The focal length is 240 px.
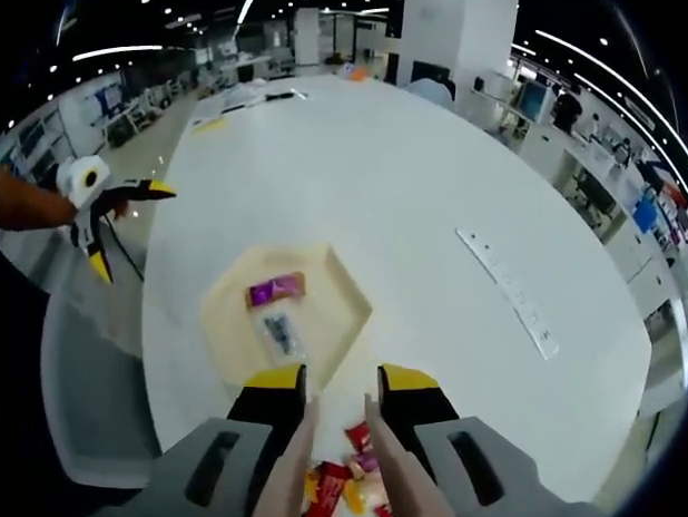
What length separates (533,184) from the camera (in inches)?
22.17

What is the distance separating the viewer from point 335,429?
217 mm

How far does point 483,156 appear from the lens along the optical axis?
0.624 metres

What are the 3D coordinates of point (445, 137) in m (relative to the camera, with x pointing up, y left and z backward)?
(0.414, -0.346, -0.678)

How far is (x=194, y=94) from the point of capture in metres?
4.045

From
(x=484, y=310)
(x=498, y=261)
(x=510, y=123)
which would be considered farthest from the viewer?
(x=510, y=123)

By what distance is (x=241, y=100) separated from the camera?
898 mm

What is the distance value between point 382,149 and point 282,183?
28.7cm

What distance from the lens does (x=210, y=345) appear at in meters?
0.267

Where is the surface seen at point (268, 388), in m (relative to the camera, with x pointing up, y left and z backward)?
(-0.051, 0.030, -0.079)

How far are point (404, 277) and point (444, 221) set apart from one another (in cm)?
16.4

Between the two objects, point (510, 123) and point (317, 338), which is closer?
point (317, 338)

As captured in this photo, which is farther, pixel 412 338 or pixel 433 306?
pixel 433 306

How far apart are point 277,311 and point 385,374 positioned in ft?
0.720

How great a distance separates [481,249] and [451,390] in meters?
0.259

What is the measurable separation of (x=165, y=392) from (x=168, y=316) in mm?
120

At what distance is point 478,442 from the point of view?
4.3 cm

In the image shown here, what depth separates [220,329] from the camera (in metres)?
0.282

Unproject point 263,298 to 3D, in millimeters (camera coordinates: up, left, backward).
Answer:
(-51, 105, -293)

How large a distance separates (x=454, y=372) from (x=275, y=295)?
25.6 centimetres

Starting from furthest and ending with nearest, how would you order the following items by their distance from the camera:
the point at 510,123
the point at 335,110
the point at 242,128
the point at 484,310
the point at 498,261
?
1. the point at 510,123
2. the point at 335,110
3. the point at 242,128
4. the point at 498,261
5. the point at 484,310

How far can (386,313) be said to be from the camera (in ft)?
1.010

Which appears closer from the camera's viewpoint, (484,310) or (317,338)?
(317,338)
